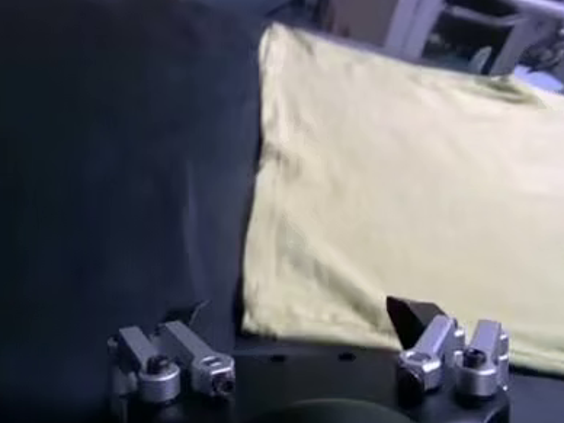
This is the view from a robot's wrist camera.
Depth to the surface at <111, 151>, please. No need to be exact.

36 centimeters

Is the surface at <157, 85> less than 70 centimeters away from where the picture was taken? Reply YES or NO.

YES

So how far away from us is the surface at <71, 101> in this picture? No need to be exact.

41 centimeters

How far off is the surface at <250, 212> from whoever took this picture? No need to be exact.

33 centimeters

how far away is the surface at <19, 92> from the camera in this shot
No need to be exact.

40 centimeters

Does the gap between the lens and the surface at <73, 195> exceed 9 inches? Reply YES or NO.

YES

